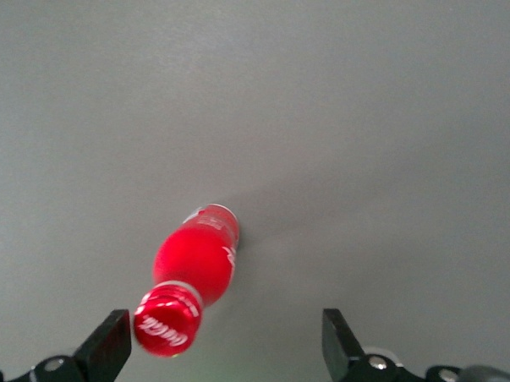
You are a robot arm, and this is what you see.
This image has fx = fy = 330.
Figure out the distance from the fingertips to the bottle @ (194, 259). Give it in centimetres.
About 3.3cm.
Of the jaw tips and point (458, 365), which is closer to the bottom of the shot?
Point (458, 365).
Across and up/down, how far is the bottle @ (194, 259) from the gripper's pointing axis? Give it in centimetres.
Left 1.6cm and up 2.1cm.
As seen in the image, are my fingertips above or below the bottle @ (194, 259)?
Below.
